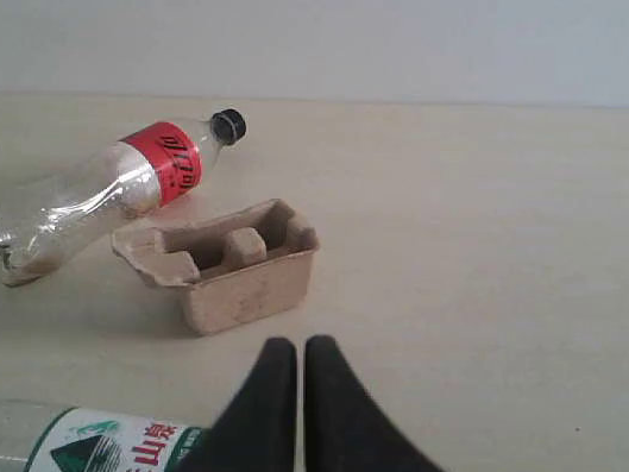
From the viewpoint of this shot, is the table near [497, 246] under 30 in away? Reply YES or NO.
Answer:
YES.
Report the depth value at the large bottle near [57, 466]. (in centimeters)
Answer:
The camera is 23.2 cm from the large bottle near [57, 466].
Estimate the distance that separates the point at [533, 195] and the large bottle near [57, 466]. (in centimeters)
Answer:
About 42.3 cm.
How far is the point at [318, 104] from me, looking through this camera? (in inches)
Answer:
Around 26.0 in.
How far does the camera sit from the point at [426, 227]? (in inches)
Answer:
About 18.6 in.
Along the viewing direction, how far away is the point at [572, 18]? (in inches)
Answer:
Close to 23.9 in.
